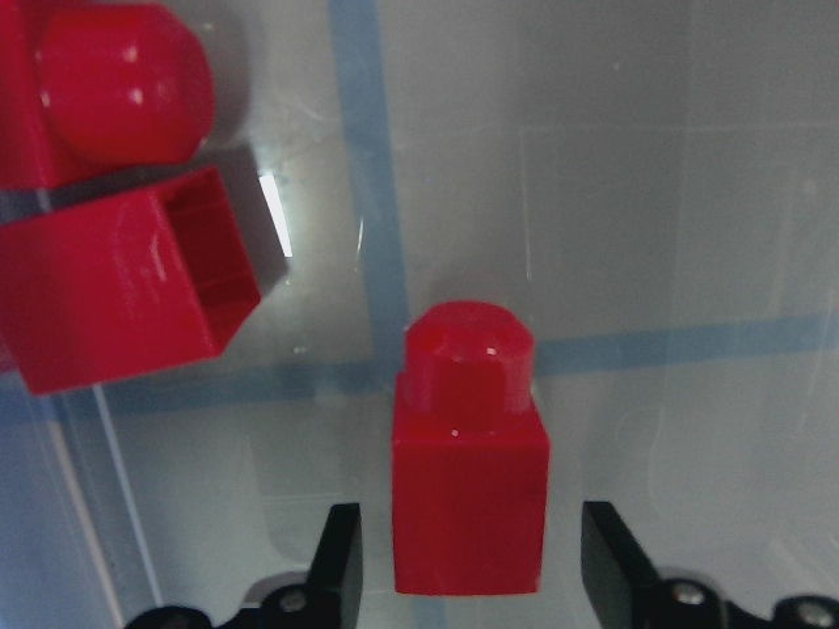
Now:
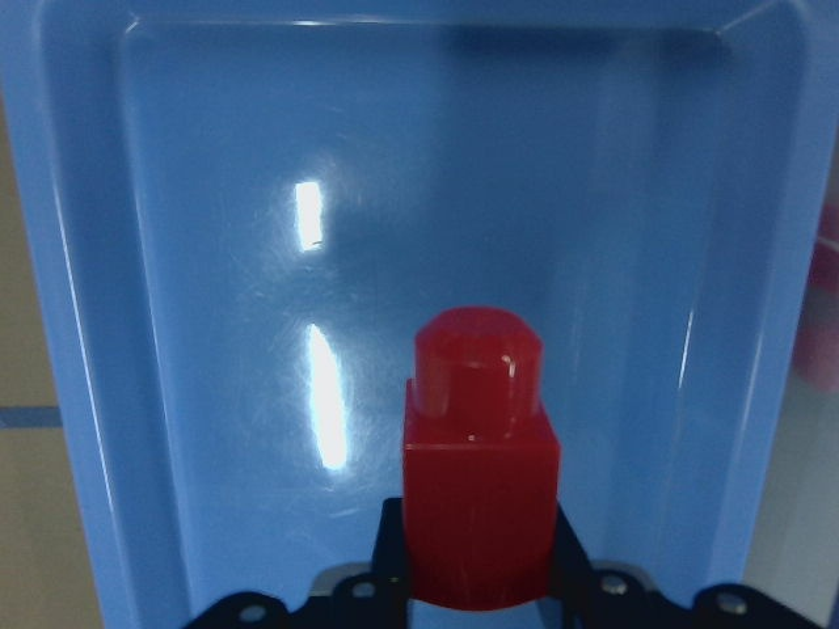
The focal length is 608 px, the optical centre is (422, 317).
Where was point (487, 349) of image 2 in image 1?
moved
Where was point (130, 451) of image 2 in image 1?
out of view
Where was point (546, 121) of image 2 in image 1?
out of view
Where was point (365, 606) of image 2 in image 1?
on the gripper
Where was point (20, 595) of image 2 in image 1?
out of view
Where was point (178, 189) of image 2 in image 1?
out of view
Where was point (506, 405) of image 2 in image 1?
moved
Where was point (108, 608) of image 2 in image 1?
out of view
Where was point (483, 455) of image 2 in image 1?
moved
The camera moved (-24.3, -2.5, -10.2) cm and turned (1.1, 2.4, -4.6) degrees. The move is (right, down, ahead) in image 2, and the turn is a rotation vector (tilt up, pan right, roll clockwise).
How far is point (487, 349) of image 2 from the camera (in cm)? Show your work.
Match in image 1: it moved, so can't triangulate
Depth by eye: about 11.1 cm
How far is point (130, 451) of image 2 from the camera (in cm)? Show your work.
Match in image 1: out of view, so can't triangulate
Depth by eye: about 21.9 cm
